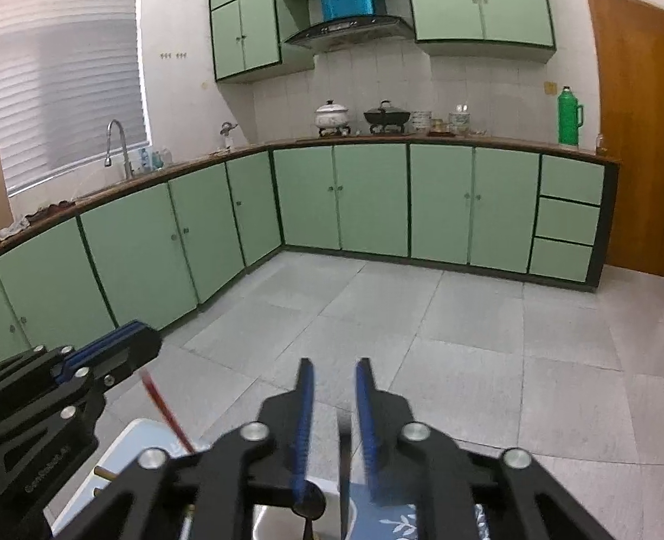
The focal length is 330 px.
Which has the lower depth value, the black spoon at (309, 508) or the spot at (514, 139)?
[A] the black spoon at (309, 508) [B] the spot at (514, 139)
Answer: [A] the black spoon at (309, 508)
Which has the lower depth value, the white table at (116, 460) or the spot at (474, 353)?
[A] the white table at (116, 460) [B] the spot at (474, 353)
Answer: [A] the white table at (116, 460)
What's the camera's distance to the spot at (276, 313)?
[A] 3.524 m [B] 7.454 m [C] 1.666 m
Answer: [C] 1.666 m
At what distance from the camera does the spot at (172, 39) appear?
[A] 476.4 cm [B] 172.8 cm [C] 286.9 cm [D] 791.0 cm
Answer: [B] 172.8 cm
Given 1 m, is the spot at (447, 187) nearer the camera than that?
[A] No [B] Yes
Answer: [A] No
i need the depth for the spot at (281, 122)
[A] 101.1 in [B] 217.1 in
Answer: [A] 101.1 in
